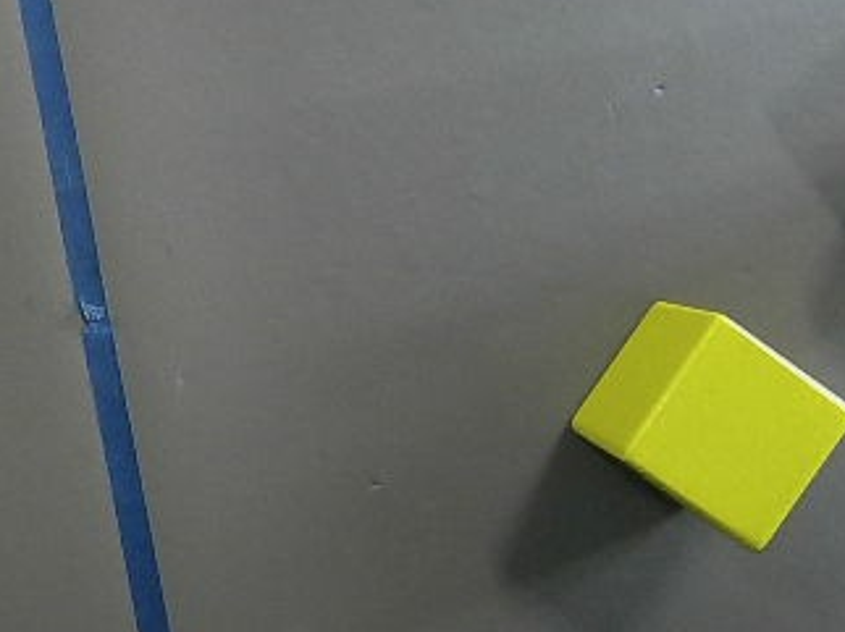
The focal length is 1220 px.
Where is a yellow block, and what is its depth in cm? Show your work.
Pixel: (699, 407)
Edge pixels: (621, 353), (808, 484)
Span in the image = √((808 − 621)² + (484 − 353)²) = 228 px
Actual span ≈ 6.4 cm
Distance from the camera = focal length × actual span ÷ span in the image = 1220 × 6.4 ÷ 228 = 34.2 cm
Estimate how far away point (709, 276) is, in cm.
38.9
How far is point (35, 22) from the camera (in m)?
0.38
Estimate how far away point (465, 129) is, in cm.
38.6
